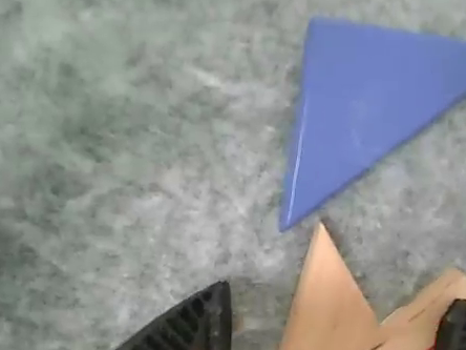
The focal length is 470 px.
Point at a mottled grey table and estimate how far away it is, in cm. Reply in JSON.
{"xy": [59, 129], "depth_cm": 10.6}
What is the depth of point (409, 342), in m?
0.116
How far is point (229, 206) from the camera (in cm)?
11.2
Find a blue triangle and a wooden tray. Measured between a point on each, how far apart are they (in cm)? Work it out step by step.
Blue triangle: at (374, 93), depth ≈ 10.2 cm
Wooden tray: at (400, 340), depth ≈ 11.6 cm
Gap across the image ≈ 5.7 cm
Depth gap = 11.6 - 10.2 = 1.4 cm
Distance = √(gap across the image² + depth gap²) = √(5.7² + 1.4²) = 5.9 cm
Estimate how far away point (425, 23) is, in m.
0.107
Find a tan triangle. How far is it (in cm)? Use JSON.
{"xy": [323, 324], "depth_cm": 11.5}
